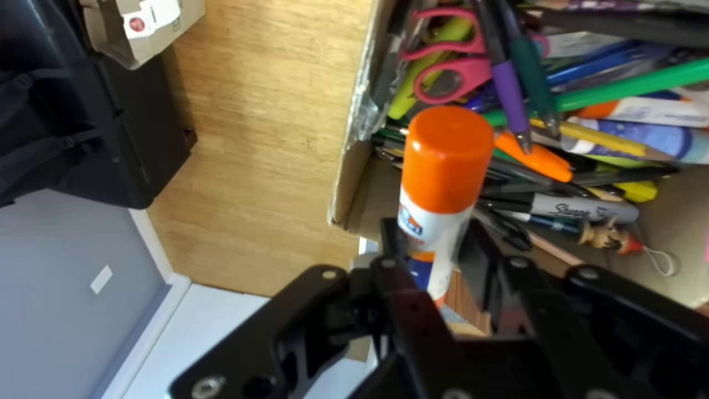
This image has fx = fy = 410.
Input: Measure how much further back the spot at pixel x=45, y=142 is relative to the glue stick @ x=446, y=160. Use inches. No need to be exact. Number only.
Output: 42
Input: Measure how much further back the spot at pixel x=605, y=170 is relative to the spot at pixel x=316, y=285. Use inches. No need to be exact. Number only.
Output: 6
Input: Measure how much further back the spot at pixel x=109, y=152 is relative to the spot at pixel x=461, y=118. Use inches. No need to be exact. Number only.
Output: 46
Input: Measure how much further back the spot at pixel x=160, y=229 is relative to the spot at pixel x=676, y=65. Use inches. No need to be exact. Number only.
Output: 85
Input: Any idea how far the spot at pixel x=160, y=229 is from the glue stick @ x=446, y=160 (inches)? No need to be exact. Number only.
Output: 99
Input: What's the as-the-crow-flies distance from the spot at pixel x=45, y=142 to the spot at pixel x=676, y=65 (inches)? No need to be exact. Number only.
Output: 57
